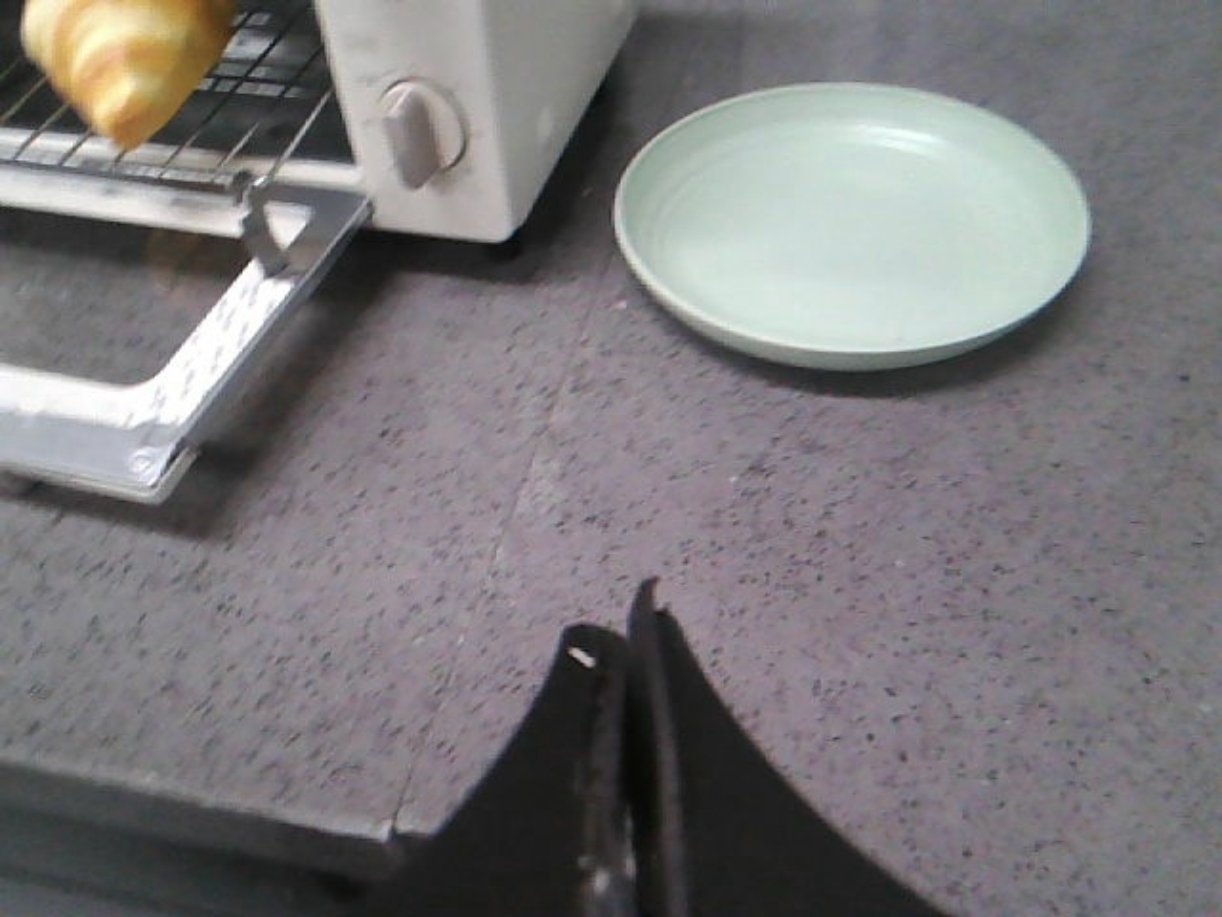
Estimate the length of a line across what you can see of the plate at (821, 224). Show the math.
Real size: about 19.3 cm
Opposite edges: (615, 227), (1089, 227)
Size in the image = 1089 - 615 = 474 px
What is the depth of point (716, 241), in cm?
43.0
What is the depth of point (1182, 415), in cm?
34.9
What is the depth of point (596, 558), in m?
0.320
